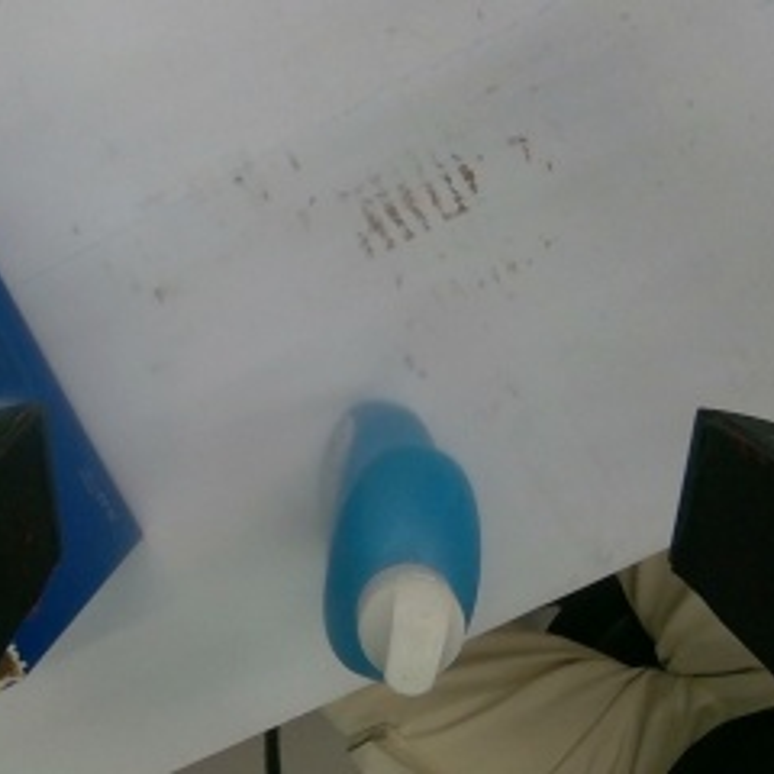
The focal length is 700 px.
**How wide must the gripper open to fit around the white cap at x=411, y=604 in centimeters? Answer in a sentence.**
The real-world width of the white cap at x=411, y=604 is close to 3 cm.

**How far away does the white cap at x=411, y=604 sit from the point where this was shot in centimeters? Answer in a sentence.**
The distance between the lens and the white cap at x=411, y=604 is 19 cm.

